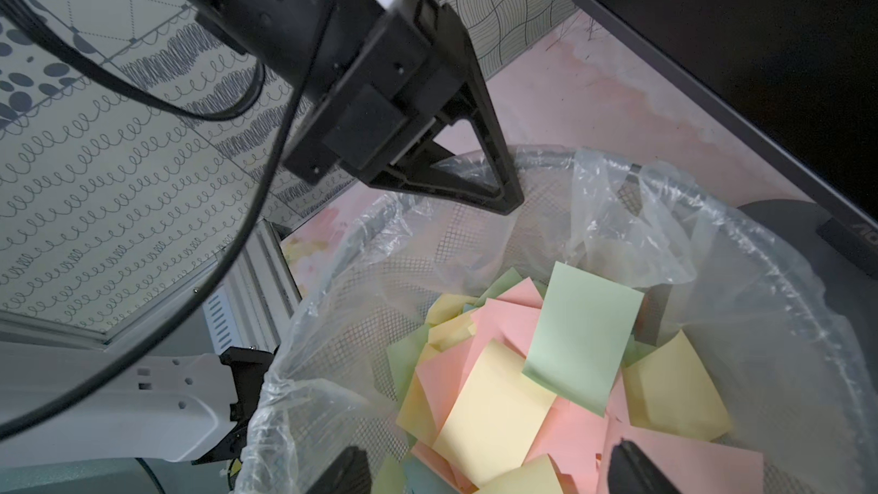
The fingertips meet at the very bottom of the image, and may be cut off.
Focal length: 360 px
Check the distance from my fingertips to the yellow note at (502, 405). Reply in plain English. The gap from the gripper tips to the yellow note at (502, 405) is around 15.0 centimetres.
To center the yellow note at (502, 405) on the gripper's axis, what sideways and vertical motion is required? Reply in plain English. In the end effector's frame, pointing the fingers straight at the yellow note at (502, 405) calls for a shift of 1.0 centimetres to the right and 10.1 centimetres down.
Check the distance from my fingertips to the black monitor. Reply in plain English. The gap from the gripper tips to the black monitor is around 26.5 centimetres.
